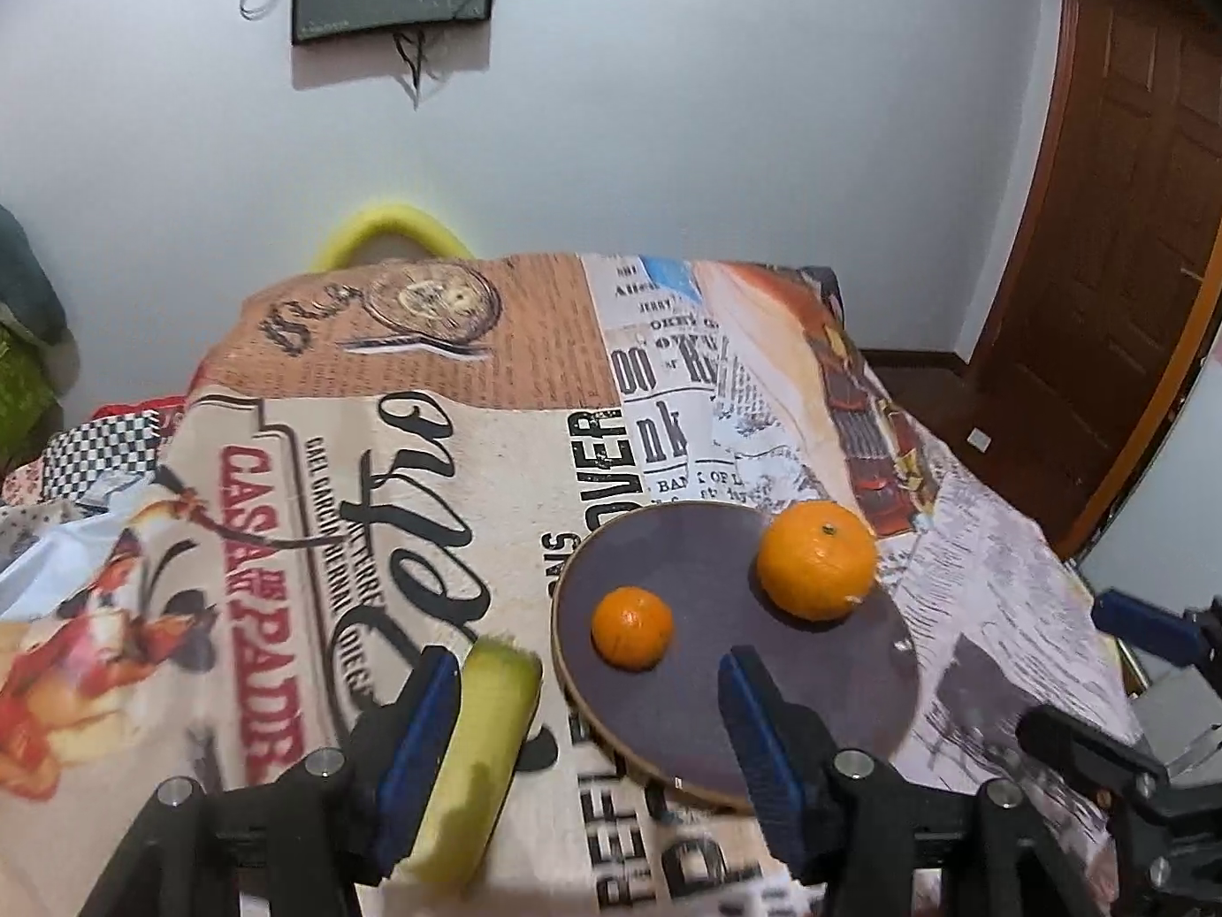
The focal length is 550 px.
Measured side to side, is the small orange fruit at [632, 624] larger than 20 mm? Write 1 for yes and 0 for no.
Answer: 1
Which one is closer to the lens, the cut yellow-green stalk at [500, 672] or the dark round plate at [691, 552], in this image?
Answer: the cut yellow-green stalk
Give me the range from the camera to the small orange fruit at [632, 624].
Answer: 236 mm
